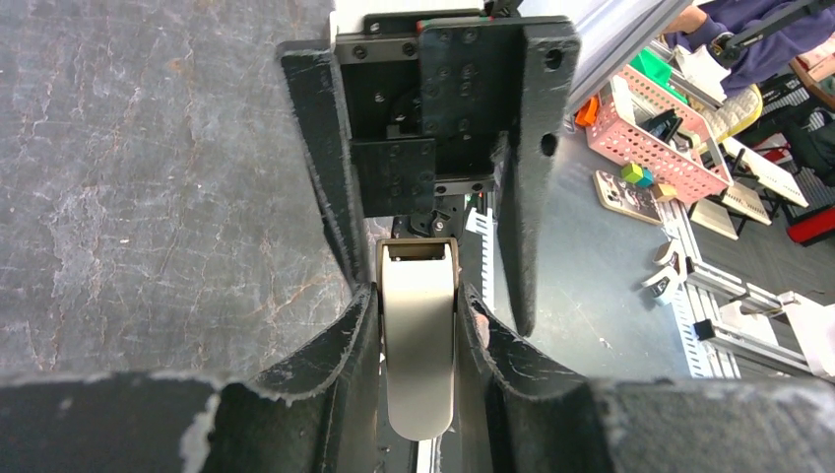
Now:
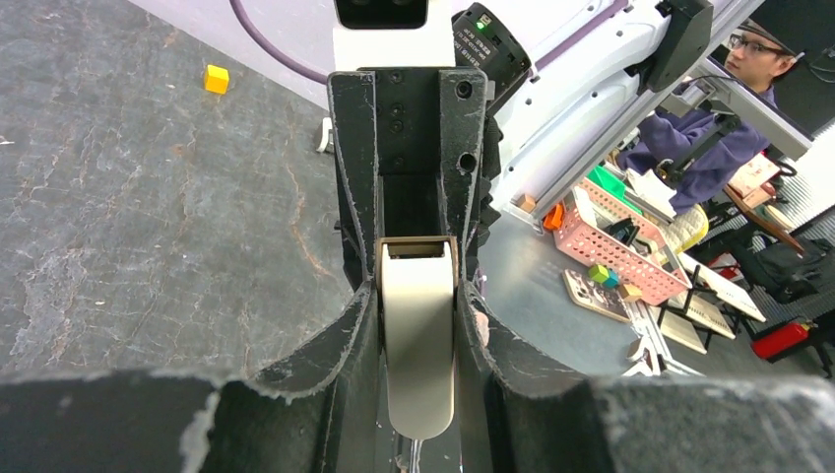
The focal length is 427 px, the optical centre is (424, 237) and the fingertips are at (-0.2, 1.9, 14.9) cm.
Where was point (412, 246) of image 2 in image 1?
[412, 248]
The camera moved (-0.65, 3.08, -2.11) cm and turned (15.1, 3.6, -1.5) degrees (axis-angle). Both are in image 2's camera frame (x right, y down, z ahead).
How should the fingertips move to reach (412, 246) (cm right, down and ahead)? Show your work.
Same point in image 1: (412, 248)
Lens distortion: small
Corrected for the turn = (412, 248) rotated by (-15.1, -3.6, 1.5) degrees = (382, 364)
Parallax in y = 364 - 246 = 118 px
Pixels from centre = 364 - 237 = 127 px
Depth = (focal length * move down - pixels from centre * move ahead) / parallax = (427 * 3.08 - 127 * (-2.11)) / 118 = (1315.16 - (-267.97)) / 118 = 1583.13 / 118 = 13.4 cm
Right of the camera = (x - centre x) * depth / focal length = (412 - 424) * 13.4 / 427 = -0.4 cm
Down from the camera = (y - centre y) * depth / focal length = (246 - 237) * 13.4 / 427 = 0.3 cm
Offset = (right, down, depth) - fingertips = (-0.4, 0.3, 13.4) - (-0.2, 1.9, 14.9) = (-0.2, -1.6, -1.5) cm
Would closing now pinch that exact spot? no
